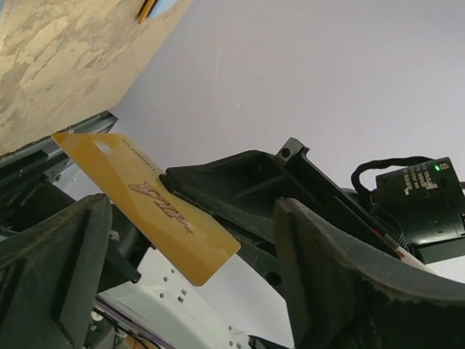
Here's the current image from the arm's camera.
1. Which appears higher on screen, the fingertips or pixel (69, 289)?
the fingertips
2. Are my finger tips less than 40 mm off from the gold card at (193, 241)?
yes
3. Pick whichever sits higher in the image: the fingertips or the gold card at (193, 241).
the fingertips
